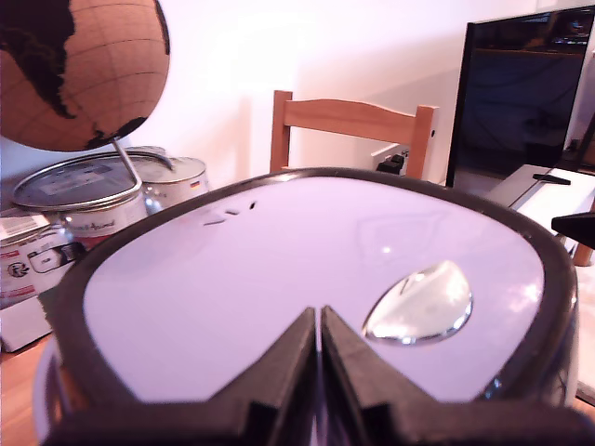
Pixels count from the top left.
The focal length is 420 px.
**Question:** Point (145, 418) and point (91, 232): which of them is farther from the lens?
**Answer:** Point (91, 232)

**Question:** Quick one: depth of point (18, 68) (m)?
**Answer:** Approximately 0.439 m

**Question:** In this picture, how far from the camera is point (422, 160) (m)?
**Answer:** Approximately 0.677 m

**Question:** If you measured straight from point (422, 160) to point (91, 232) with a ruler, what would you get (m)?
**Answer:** Approximately 0.502 m

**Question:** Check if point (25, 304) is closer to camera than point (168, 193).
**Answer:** Yes

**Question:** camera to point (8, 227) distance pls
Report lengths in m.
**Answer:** Approximately 0.512 m

